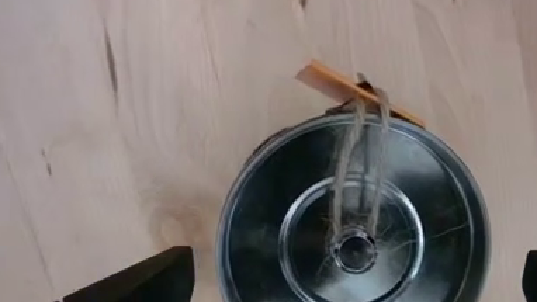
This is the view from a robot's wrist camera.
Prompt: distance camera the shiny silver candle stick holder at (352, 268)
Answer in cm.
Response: approx. 12.6 cm

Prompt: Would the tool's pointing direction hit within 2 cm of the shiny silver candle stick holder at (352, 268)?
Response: yes

